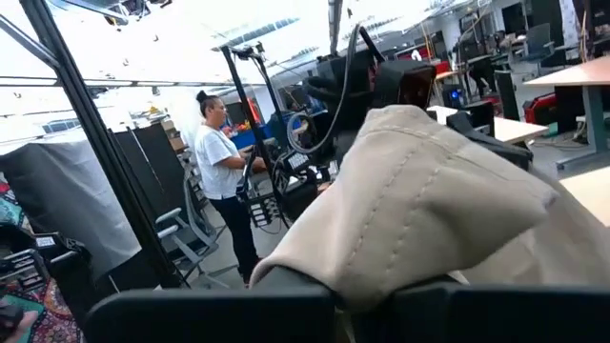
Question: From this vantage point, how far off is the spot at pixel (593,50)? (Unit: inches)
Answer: 112.1 inches

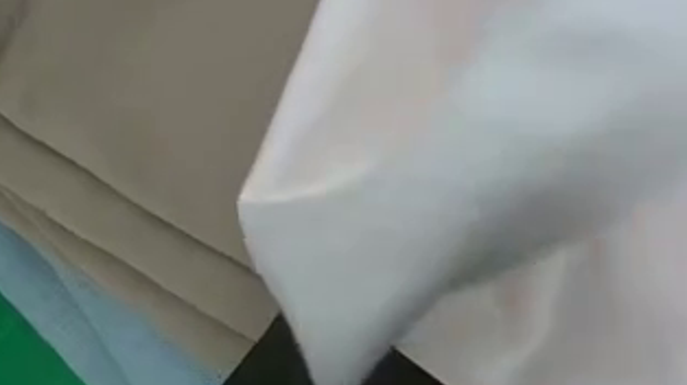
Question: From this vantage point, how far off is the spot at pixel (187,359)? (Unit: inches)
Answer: 6.0 inches

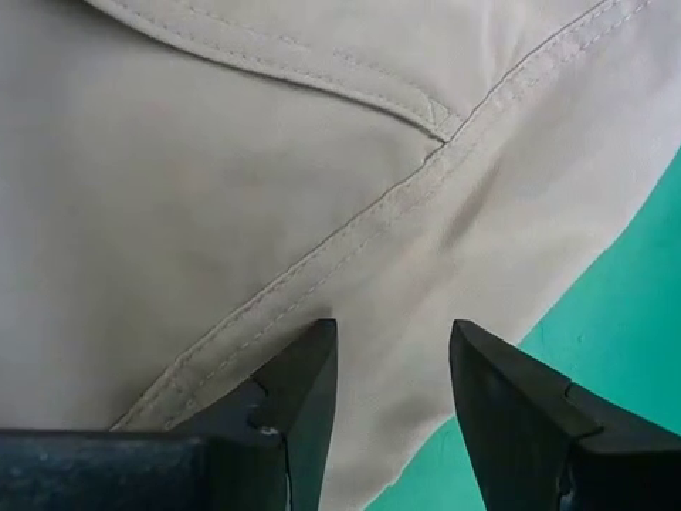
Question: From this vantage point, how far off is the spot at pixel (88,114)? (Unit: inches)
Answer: 3.9 inches

